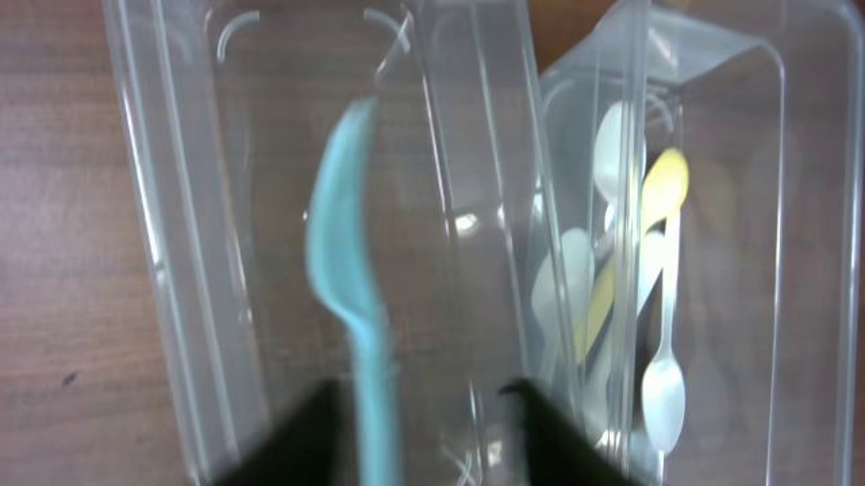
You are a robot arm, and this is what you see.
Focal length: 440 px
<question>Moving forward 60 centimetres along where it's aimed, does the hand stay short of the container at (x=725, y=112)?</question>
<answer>No</answer>
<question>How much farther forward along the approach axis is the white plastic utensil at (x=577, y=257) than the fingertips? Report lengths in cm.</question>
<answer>16.4</answer>
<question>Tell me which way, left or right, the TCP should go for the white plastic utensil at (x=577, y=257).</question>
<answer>right</answer>
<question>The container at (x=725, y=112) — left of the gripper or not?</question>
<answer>No</answer>
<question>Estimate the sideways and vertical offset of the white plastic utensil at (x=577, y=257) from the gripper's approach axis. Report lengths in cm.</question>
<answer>8.8 right, 5.1 down</answer>
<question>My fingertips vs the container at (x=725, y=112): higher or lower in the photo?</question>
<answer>Lower</answer>
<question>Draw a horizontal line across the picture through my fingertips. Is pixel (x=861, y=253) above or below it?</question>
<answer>Above</answer>
